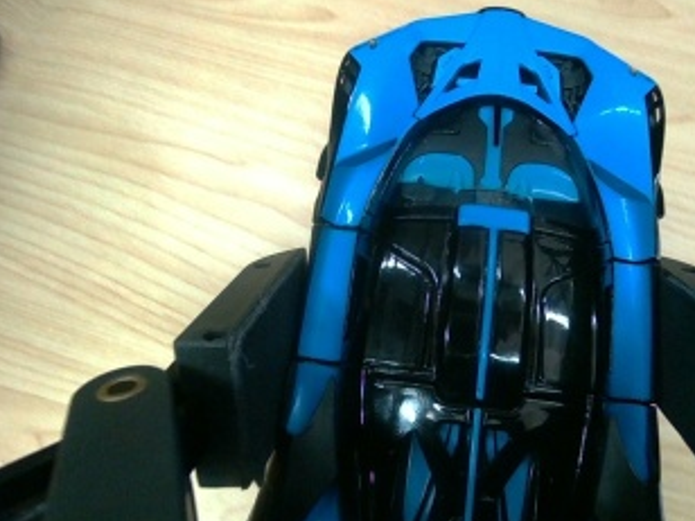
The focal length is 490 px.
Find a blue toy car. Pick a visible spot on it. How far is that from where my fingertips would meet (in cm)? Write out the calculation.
Where the fingertips would meet: pixel (457, 289), depth ~ 11.2 cm
Blue toy car: pixel (470, 409), depth ~ 7.8 cm
Forward = object depth - fingertip depth = 7.8 - 11.2 = -3.4 cm
Right of the fingertips ~ -0.1 cm
Down from the fingertips ~ 1.7 cm
Straight-line distance = sqrt(forward**2 + right**2 + down**2) = sqrt((-3.4)**2 + (-0.1)**2 + 1.7**2) = 3.8 cm
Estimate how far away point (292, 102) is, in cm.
23.1
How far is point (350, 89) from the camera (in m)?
0.092
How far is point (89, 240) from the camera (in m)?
0.205
